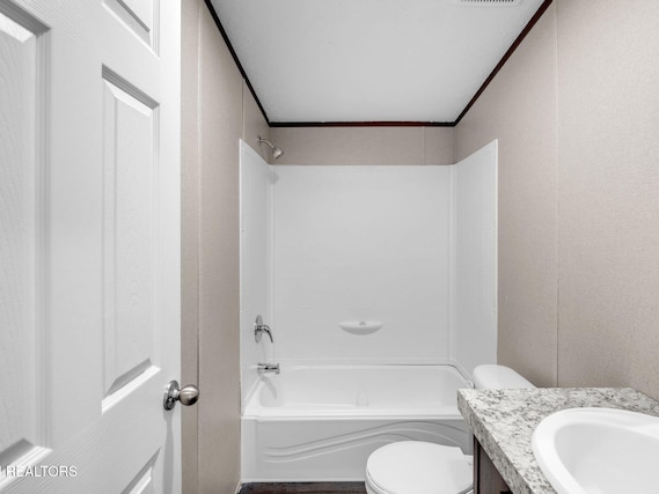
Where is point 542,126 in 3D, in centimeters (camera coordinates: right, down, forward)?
(96, -54, 155)

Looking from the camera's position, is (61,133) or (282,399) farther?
(282,399)

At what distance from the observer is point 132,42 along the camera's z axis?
2.34 feet

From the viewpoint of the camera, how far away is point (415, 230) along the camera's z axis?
299 centimetres

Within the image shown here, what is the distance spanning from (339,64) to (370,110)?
72 cm

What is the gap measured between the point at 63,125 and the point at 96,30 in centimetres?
20

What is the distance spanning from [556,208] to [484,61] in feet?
3.46

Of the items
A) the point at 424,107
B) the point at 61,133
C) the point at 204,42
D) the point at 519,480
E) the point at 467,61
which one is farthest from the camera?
the point at 424,107

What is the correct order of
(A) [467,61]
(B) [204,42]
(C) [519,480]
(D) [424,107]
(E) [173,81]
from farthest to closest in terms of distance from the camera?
(D) [424,107], (A) [467,61], (B) [204,42], (E) [173,81], (C) [519,480]

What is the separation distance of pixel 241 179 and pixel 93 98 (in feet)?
5.06

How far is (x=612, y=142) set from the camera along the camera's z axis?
1.12 meters

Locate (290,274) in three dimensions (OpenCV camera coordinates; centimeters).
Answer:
(-33, 24, 301)

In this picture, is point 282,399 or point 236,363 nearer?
point 236,363

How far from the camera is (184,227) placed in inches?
52.9

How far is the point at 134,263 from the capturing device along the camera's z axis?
0.71 meters

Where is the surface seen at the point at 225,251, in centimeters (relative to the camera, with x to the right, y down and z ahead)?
(-53, 2, 184)

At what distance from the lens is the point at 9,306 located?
457 millimetres

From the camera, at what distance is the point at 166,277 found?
837 millimetres

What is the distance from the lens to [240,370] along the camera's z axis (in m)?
2.13

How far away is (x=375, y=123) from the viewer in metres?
2.95

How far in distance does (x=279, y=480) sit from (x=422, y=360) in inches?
55.6

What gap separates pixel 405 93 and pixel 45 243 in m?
2.35

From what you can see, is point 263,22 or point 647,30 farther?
point 263,22
